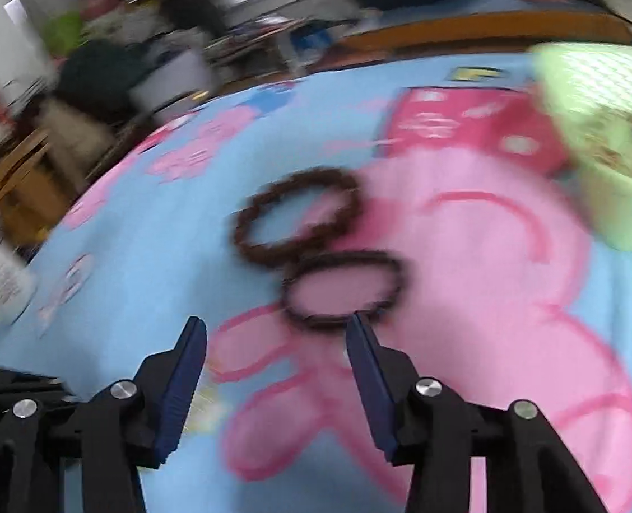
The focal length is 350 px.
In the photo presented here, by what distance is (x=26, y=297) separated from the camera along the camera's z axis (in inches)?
13.27

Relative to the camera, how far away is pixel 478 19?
0.32m

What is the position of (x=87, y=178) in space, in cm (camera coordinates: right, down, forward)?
(-104.9, -35.3, 130.6)

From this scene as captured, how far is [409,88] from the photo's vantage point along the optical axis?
320 mm

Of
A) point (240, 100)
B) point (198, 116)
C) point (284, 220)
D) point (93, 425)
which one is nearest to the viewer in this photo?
point (93, 425)

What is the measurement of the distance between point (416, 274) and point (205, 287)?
0.446 feet

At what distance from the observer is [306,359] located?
0.16m

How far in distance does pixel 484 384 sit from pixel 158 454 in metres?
0.12

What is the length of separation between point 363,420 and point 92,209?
0.51m

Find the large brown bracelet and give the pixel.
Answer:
(300, 215)

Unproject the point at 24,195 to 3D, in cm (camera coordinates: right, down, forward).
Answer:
(-122.9, -24.7, 106.1)

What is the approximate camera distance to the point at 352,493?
0.358 ft

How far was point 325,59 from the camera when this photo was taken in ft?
5.24

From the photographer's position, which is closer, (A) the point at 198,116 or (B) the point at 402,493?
(B) the point at 402,493

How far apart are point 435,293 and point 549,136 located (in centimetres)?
15.0

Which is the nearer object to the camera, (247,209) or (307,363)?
(307,363)

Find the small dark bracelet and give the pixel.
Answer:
(342, 291)

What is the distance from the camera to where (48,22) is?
1384 millimetres

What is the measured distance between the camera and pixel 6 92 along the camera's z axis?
121.8cm
